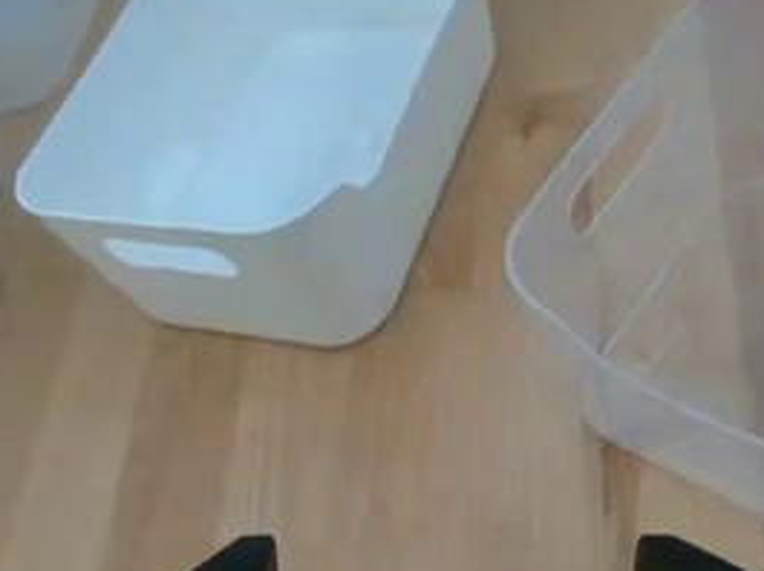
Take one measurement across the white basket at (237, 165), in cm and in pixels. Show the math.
Physical span ~ 15.3 cm
Opposite edges: (116, 27), (450, 162)
Span in pixels = sqrt((450 - 116)**2 + (162 - 27)**2) = 360 px
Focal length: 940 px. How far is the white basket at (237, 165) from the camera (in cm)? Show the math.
Distance = focal length * physical span / span in pixels = 940 * 15.3 / 360 = 40.0 cm
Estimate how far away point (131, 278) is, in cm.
37.0
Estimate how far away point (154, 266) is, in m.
0.353
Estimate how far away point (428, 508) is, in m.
0.327
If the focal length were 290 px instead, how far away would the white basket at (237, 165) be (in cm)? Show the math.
Distance = focal length * physical span / span in pixels = 290 * 15.3 / 360 = 12.3 cm
